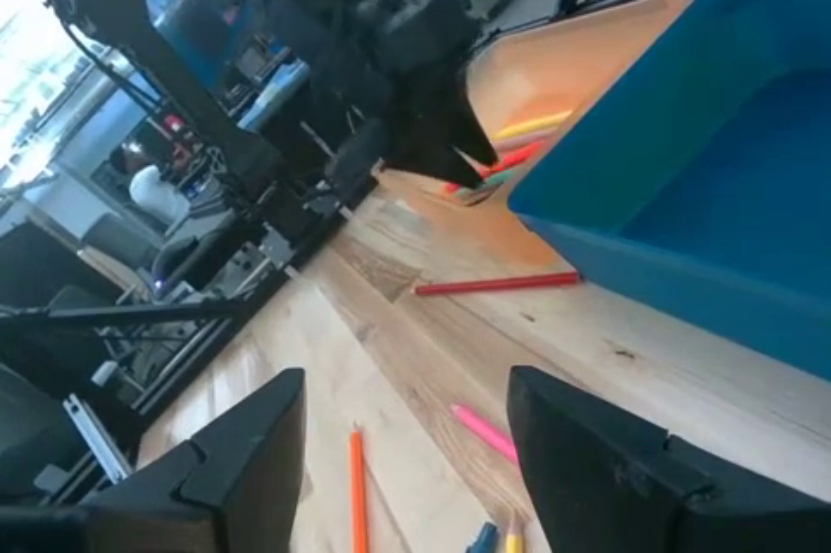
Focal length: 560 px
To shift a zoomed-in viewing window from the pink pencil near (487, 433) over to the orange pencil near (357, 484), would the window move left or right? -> left
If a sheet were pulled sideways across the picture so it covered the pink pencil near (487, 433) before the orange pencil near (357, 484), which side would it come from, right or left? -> right
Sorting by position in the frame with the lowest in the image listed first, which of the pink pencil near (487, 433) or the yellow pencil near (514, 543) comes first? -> the yellow pencil
